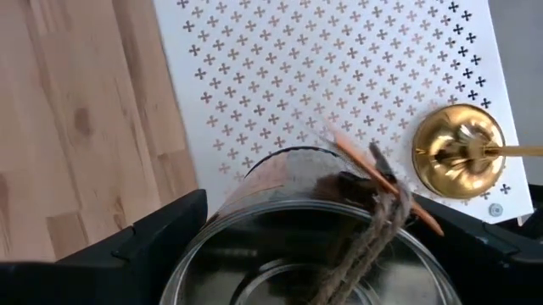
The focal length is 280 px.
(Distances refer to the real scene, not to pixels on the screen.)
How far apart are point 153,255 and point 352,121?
6.10 inches

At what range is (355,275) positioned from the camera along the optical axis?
0.064 m

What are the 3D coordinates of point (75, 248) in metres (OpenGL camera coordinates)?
(-0.238, -0.113, -0.323)

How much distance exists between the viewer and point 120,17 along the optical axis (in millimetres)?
325

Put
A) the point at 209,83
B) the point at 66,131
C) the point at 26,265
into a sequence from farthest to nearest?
the point at 66,131
the point at 209,83
the point at 26,265

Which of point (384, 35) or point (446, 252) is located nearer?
point (446, 252)

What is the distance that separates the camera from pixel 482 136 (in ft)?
0.592

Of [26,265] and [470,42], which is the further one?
[470,42]

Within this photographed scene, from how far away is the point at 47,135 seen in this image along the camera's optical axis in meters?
0.319

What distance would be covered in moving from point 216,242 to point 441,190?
6.88 inches

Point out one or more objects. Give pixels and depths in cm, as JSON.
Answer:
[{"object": "gold candlestick", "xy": [458, 161], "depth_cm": 18.2}]

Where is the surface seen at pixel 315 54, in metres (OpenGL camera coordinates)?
(0.026, 0.067, -0.188)

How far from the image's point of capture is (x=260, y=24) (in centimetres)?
18.4

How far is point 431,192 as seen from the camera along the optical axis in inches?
7.63

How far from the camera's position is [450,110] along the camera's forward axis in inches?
7.45

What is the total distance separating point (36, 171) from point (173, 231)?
13.73 inches

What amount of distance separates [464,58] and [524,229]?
275mm

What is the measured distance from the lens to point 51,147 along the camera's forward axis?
320mm
